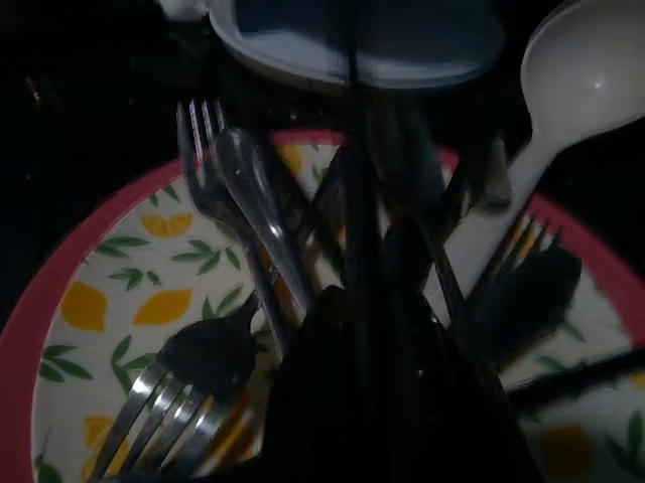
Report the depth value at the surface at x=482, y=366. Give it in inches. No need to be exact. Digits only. 3
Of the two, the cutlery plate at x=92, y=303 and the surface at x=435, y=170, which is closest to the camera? cutlery plate at x=92, y=303
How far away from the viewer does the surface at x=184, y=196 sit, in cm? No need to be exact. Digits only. 16
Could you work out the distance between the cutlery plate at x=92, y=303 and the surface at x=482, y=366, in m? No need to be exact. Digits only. 0.12
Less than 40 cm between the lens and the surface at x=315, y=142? Yes.
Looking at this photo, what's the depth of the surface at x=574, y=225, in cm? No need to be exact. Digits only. 17
